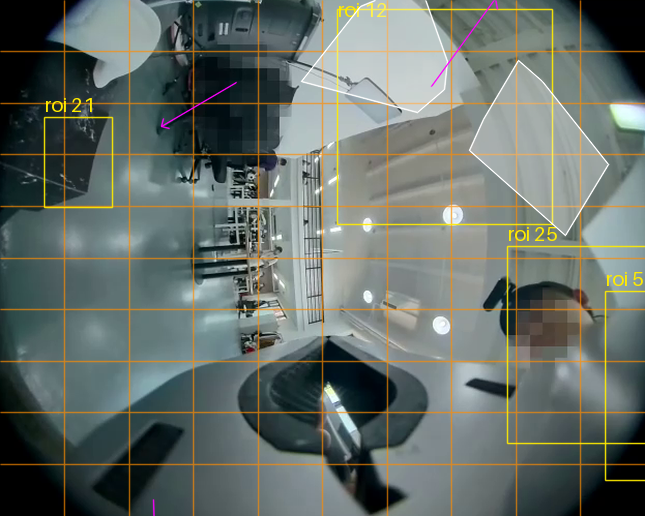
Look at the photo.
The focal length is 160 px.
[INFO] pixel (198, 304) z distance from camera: 181cm
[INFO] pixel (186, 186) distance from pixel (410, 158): 686cm
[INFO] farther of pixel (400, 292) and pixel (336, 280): pixel (336, 280)
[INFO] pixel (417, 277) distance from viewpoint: 516cm
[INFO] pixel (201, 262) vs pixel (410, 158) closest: pixel (201, 262)
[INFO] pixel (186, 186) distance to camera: 149cm
